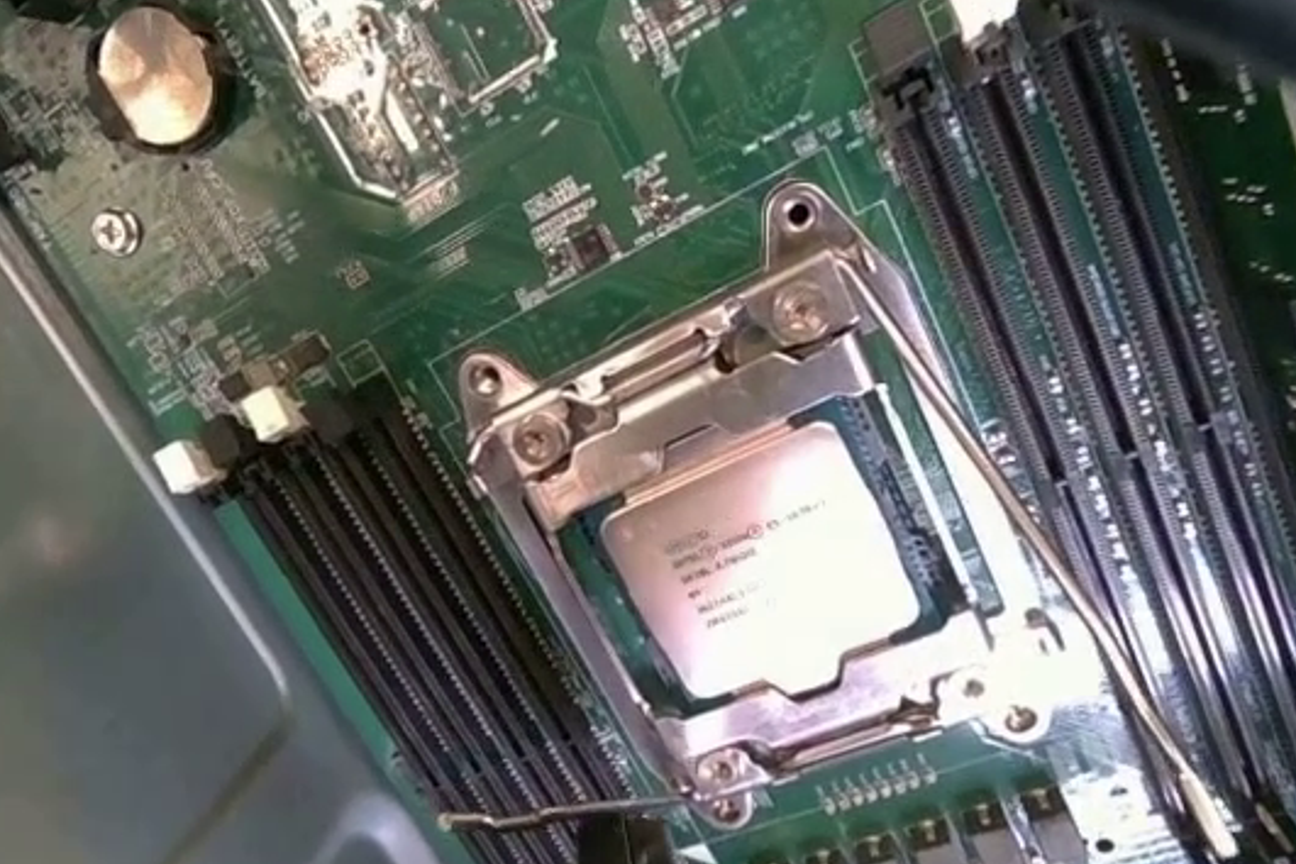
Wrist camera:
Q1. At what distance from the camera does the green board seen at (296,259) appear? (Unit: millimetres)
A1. 164 mm

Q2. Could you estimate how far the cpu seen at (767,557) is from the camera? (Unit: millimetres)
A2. 158 mm

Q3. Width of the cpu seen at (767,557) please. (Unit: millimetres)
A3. 43 mm

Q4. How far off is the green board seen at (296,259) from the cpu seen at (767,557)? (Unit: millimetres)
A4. 94 mm

